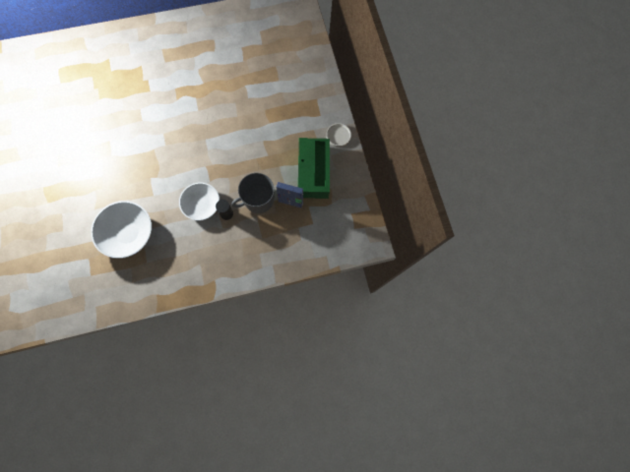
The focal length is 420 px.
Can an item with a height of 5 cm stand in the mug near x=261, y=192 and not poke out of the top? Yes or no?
Yes.

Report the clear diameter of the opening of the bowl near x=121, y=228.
15 cm.

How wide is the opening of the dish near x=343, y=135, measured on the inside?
7 cm.

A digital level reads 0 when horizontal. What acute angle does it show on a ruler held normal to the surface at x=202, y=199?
89 degrees.

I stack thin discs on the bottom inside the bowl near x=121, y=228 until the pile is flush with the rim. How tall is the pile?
4 cm.

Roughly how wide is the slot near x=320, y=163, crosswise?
3 cm.

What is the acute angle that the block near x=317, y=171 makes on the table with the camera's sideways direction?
89 degrees.

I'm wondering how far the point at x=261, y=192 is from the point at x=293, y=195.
13 cm.

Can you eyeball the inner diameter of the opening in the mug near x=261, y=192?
9 cm.

